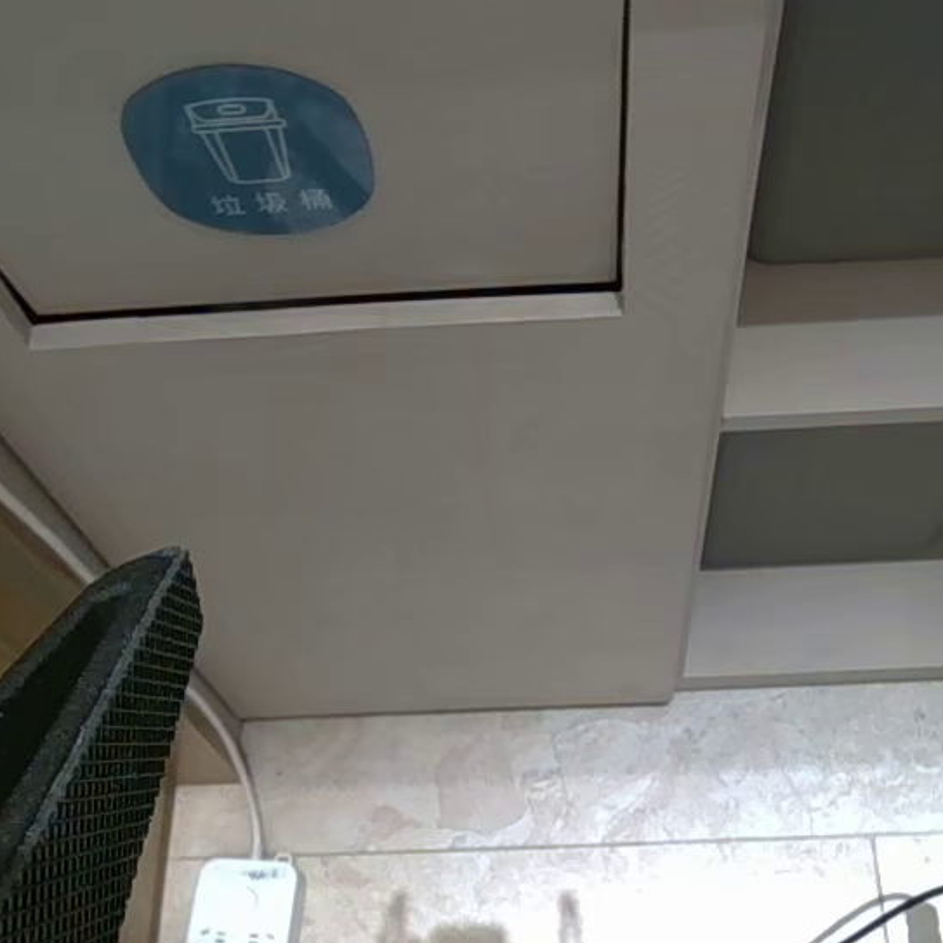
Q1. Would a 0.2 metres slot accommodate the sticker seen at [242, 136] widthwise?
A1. Yes.

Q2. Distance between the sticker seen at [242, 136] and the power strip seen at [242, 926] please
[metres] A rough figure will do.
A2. roughly 0.70 metres

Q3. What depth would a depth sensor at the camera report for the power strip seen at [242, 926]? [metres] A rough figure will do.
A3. Approximately 0.97 metres.

